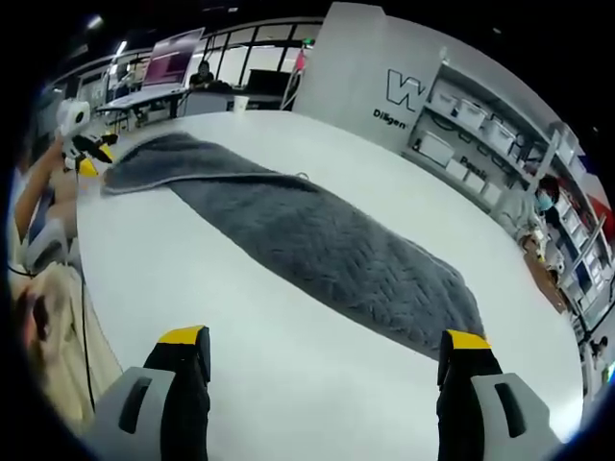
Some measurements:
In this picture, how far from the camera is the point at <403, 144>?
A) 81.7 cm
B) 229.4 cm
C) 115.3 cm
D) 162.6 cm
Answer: B) 229.4 cm
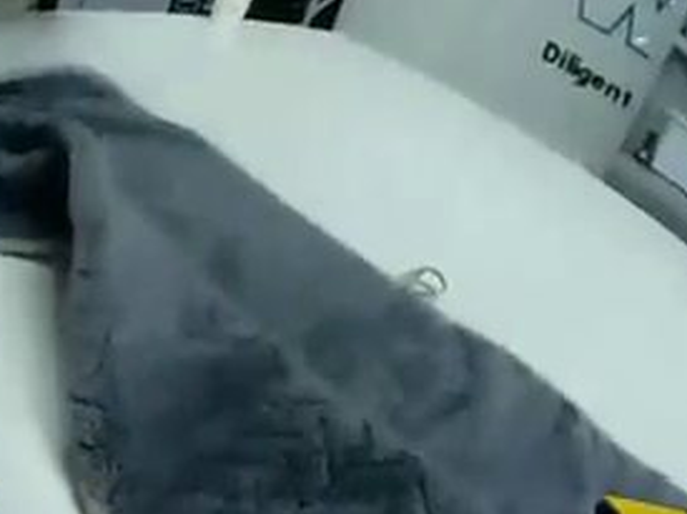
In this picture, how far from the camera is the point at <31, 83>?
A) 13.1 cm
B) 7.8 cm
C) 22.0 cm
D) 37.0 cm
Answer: D) 37.0 cm
